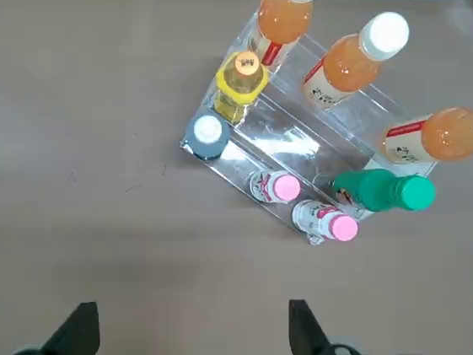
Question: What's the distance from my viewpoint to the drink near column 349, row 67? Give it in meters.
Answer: 0.356 m

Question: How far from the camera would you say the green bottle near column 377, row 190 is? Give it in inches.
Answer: 18.1 in

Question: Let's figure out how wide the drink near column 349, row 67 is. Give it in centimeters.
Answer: 6.0 cm

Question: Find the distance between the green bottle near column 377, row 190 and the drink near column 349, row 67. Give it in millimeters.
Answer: 190 mm

